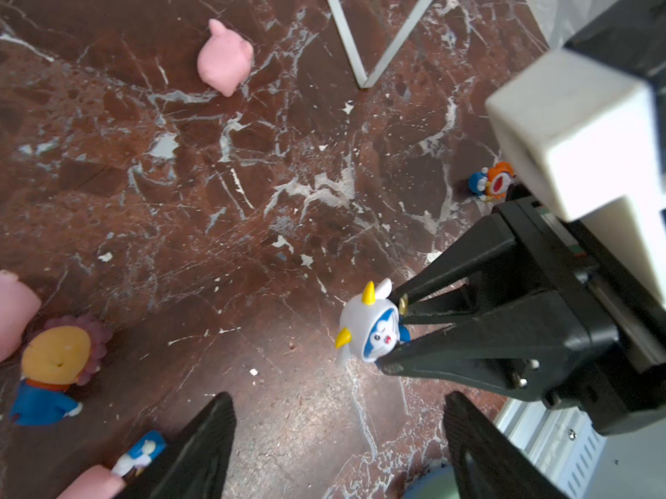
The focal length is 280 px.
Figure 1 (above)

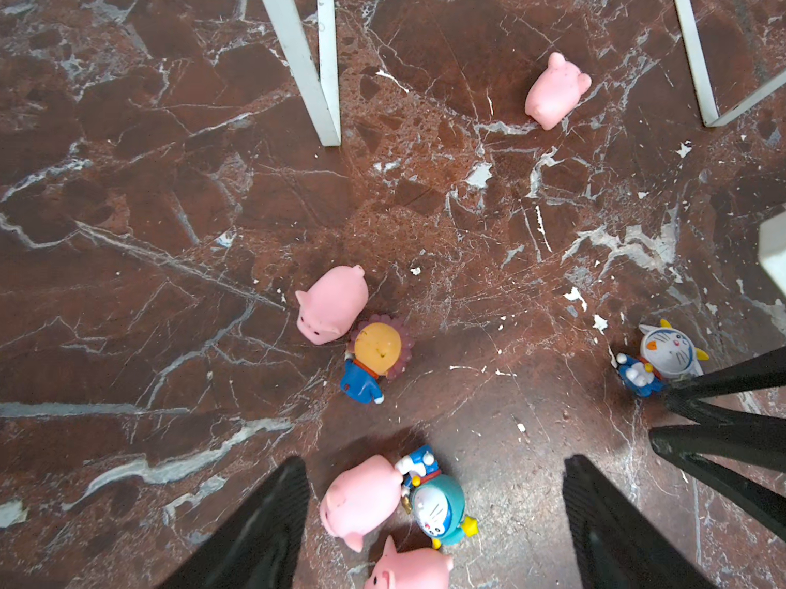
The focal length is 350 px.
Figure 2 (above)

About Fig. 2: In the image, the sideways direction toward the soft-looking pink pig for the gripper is right.
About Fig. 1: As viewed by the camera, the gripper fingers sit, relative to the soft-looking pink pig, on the right.
